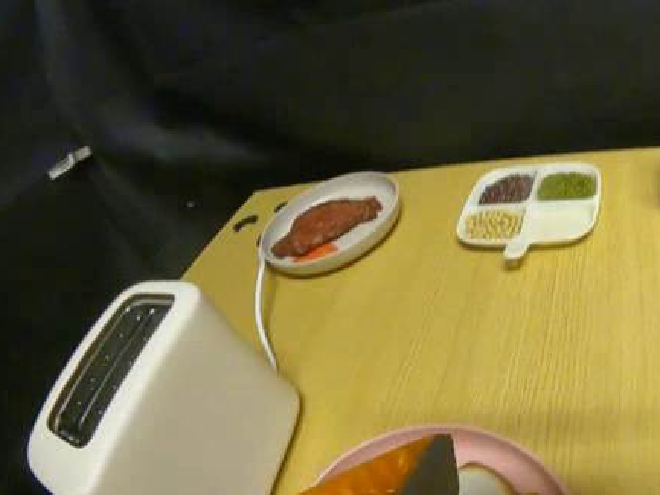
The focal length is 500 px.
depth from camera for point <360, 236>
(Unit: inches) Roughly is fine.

25 inches.

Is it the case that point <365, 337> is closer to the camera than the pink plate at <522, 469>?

No.

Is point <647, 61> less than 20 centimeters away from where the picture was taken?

No.

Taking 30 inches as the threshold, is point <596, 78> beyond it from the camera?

No.

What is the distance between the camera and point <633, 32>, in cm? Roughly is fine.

50 centimeters.

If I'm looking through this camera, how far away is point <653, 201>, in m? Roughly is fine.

0.46 meters.

